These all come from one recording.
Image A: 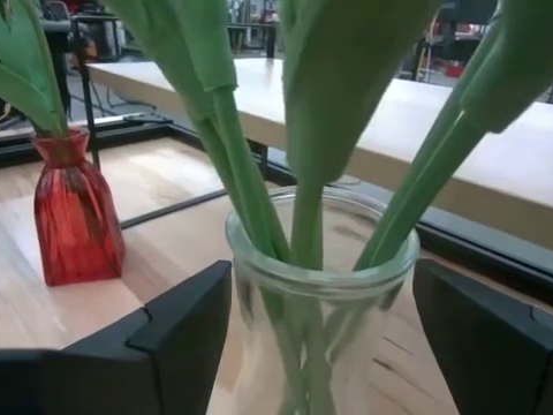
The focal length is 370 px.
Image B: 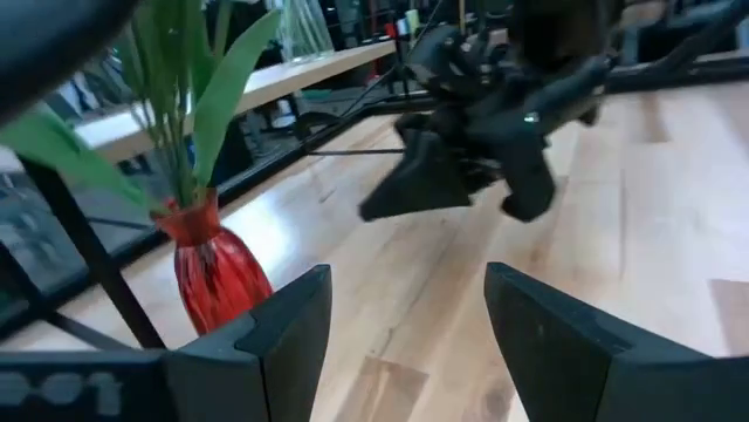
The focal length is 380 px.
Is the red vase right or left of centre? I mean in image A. left
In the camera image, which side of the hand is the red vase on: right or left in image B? left
